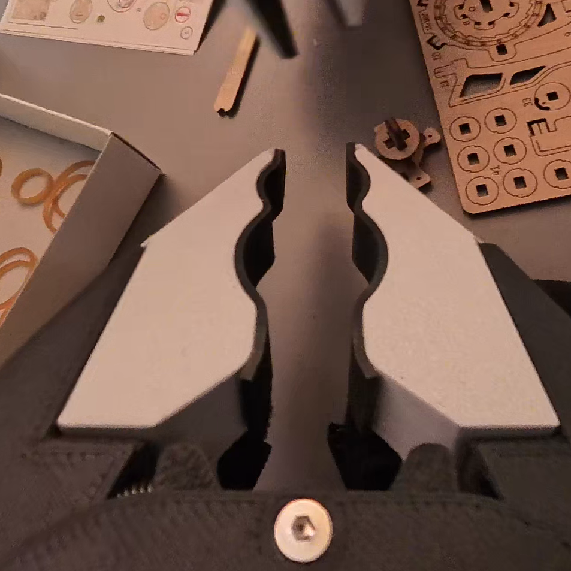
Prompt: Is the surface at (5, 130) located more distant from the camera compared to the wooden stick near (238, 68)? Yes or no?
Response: yes

